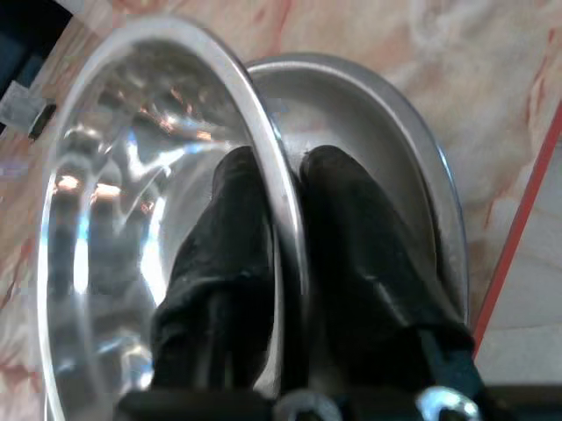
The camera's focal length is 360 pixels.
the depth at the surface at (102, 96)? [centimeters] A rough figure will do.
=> 13 centimeters.
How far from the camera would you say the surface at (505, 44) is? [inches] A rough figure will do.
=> 5 inches.
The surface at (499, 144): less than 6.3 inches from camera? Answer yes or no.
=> Yes.
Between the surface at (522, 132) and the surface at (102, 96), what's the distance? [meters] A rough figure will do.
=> 0.15 meters.
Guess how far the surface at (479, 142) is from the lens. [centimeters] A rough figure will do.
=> 12 centimeters.
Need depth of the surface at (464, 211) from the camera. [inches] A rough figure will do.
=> 4 inches.
